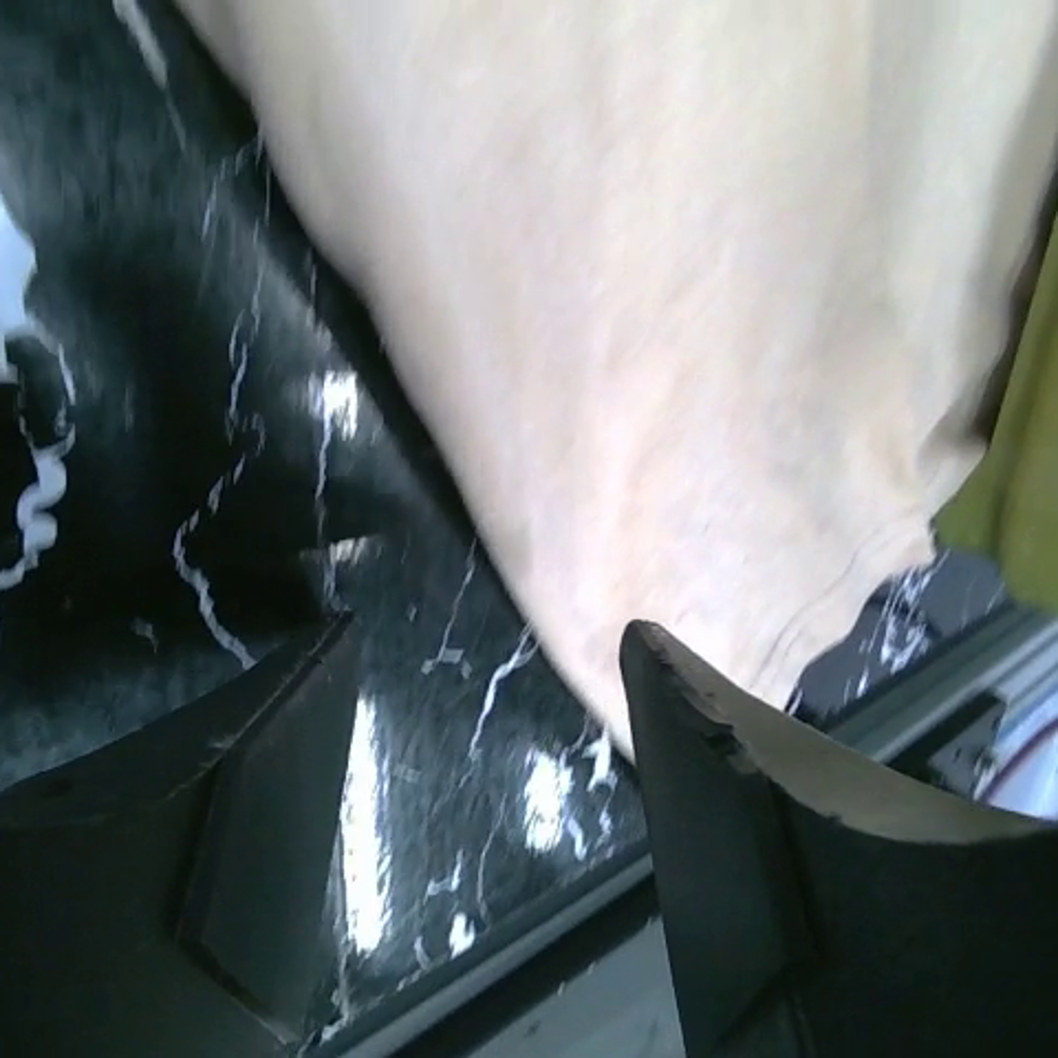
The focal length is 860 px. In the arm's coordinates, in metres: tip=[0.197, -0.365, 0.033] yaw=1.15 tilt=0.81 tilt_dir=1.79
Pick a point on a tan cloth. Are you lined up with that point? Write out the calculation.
Tan cloth: at (682, 254)
Where the gripper would land if it went straight down: (414, 598)
Gap right in the picture ≈ 0.063 m
Gap up in the picture ≈ 0.060 m
Picture right, in the arm's axes = (cos(yaw), sin(yaw)) = (cos(1.15), sin(1.15)) = (0.408, 0.913)
Picture up, in the arm's axes = (-sin(yaw), cos(yaw)) = (-0.913, 0.408)
Move = gap right × picture right + gap up × picture up = 0.063 × (0.408, 0.913) + 0.060 × (-0.913, 0.408) = (-0.029, 0.082) m
New position = tip + move = (0.197, -0.365) + (-0.029, 0.082) = (0.168, -0.283) m
Length of the move = √((-0.029)² + 0.082²) = 0.087 m
Lined up (within 0.02 m)? 0.087 ≥ 0.02, so no
